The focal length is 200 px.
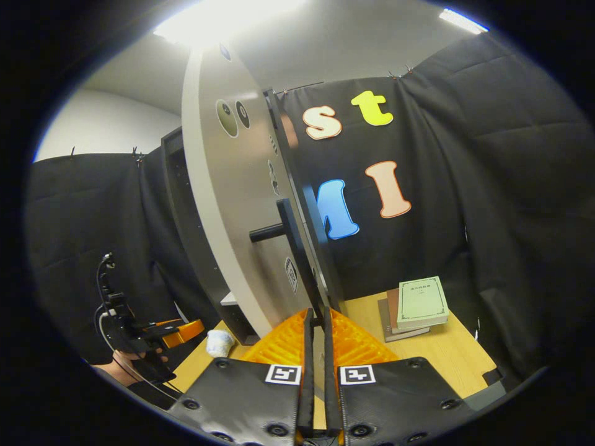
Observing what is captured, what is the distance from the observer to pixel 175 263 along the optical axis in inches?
34.48

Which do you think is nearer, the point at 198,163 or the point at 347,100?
the point at 198,163

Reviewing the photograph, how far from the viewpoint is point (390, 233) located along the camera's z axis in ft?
2.888

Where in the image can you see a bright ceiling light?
(231, 18)

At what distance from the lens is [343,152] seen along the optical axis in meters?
0.894

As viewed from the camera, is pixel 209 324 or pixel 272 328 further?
pixel 209 324

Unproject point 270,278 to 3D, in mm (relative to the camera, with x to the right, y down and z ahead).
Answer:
(-22, 49, 150)

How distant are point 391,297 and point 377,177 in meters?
0.631

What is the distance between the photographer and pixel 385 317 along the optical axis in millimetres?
626

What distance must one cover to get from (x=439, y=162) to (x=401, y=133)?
263 mm

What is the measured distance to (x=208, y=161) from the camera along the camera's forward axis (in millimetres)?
104

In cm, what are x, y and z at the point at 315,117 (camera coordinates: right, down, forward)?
(7.8, -61.7, 88.5)

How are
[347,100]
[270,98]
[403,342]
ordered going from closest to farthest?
[270,98] < [403,342] < [347,100]

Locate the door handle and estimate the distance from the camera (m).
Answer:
(295, 246), 0.133 m

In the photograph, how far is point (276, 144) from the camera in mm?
379

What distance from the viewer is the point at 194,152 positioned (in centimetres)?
10.1

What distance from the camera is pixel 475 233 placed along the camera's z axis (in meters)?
0.618

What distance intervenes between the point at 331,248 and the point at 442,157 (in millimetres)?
767

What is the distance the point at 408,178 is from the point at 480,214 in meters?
0.412
